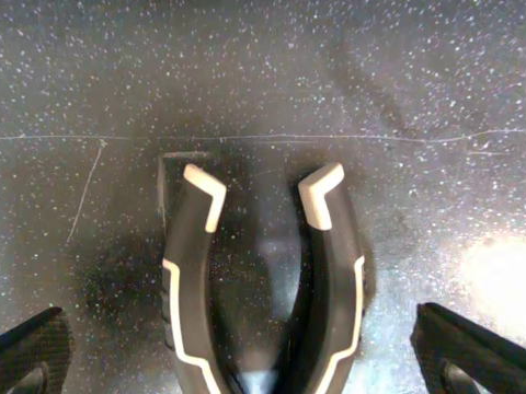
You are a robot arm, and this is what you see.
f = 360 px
Q1. Give the horizontal offset in the image from the fingertips to the pliers.
A1. 2.4 cm right

Q2. In the tool frame, what's the up-or-down component of the offset to the pliers from the tool axis?
A2. 0.9 cm down

Q3. What distance is the pliers from the camera at?
A3. 9.8 cm

